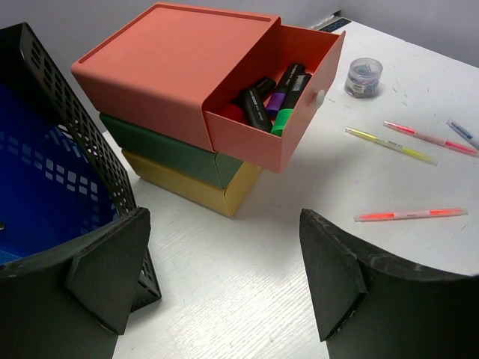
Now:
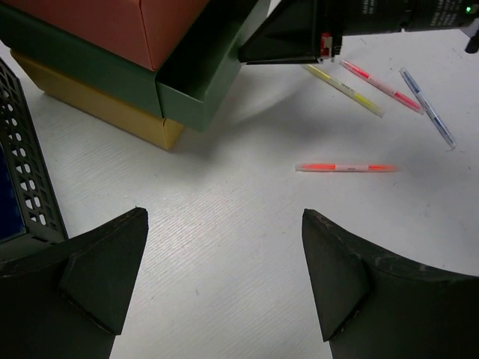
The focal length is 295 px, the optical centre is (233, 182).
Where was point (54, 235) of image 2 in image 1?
[150, 283]
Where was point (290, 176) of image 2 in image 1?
[349, 227]
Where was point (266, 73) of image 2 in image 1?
[316, 142]
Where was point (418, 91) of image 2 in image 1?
[470, 137]
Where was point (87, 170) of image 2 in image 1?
[173, 234]
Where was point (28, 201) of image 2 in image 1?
hidden
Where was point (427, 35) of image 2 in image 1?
[470, 88]
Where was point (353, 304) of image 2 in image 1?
on the gripper
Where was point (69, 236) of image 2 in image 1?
[160, 289]
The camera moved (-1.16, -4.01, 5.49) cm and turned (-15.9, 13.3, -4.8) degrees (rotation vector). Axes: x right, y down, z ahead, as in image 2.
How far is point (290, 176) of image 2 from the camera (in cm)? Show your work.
In image 1: (349, 227)
Lens distortion: small
Without the rotation = (349, 227) rotated by (15.9, -13.3, 4.8) degrees = (274, 150)
Disparity in y = 150 - 176 = -26 px
Pixels from centre = 150 - 182 = -32 px
Depth = (focal length · move down - pixels from centre · move ahead) / disparity = (295 · (-4.01) - (-32) · 5.49) / (-26) = (-1182.95 - (-175.68)) / (-26) = -1007.27 / (-26) = 38.7 cm
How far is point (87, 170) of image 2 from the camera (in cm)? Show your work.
In image 1: (173, 234)
Lens distortion: small
Without the rotation = (173, 234) rotated by (15.9, -13.3, 4.8) degrees = (96, 143)
Disparity in y = 143 - 170 = -27 px
Pixels from centre = 143 - 182 = -39 px
Depth = (focal length · move down - pixels from centre · move ahead) / disparity = (295 · (-4.01) - (-39) · 5.49) / (-27) = (-1182.95 - (-214.11)) / (-27) = -968.84 / (-27) = 35.9 cm
